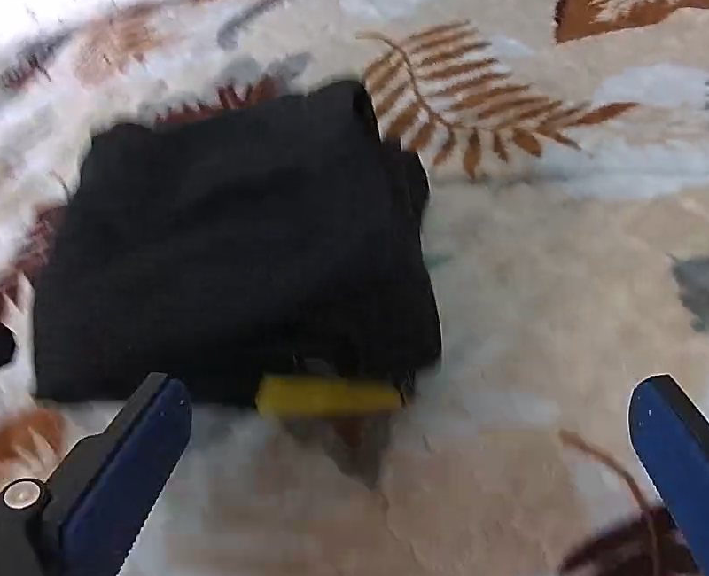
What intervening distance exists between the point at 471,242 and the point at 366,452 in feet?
0.335

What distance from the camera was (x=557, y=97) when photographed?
10.53 inches

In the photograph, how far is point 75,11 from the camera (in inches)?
19.50

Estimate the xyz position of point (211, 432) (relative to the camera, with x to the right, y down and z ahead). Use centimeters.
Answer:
(-6.1, 6.2, 22.1)

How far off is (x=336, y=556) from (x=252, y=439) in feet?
0.198

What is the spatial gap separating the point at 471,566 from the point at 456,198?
6.43 inches

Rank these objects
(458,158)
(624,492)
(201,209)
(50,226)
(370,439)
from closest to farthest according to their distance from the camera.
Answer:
(624,492) < (370,439) < (201,209) < (458,158) < (50,226)

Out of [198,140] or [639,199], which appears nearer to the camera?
[639,199]

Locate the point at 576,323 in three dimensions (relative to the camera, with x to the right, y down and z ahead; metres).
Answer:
(0.086, 0.015, 0.201)

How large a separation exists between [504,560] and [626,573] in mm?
41

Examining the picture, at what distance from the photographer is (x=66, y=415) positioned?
246 millimetres

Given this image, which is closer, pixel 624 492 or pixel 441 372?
pixel 624 492

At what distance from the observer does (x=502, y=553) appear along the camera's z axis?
0.162 metres

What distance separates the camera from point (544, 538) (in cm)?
16.0

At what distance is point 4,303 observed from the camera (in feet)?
1.019

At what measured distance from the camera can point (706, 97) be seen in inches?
9.25

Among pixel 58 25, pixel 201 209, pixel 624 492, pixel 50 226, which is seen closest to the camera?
pixel 624 492

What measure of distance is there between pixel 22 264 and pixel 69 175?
0.084m

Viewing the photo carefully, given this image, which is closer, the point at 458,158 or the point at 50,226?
the point at 458,158

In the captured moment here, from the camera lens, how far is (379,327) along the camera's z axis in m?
0.179

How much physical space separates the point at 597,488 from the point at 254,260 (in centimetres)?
14.5

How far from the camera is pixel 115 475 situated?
8.5cm

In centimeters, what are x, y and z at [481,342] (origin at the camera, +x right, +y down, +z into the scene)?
(5.0, 2.2, 21.1)
